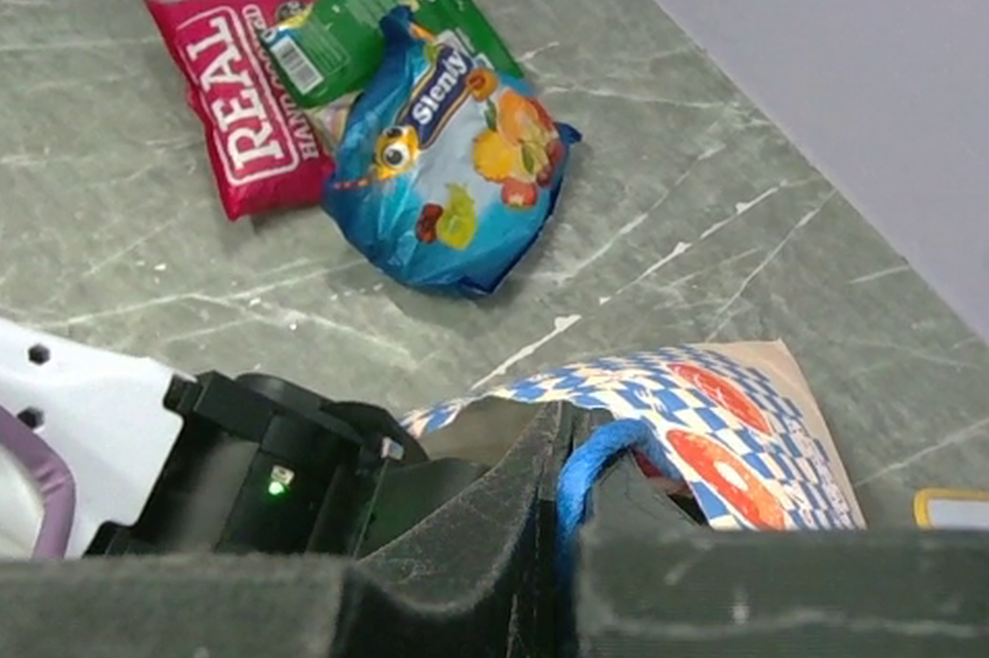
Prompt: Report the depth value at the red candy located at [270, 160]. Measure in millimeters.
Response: 560 mm.

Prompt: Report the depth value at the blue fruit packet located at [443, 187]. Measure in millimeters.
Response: 564 mm.

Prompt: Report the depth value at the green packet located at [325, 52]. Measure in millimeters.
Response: 569 mm.

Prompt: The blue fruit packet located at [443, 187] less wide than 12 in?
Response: Yes.

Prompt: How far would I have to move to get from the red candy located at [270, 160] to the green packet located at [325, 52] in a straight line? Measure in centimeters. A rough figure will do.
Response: 9 cm.

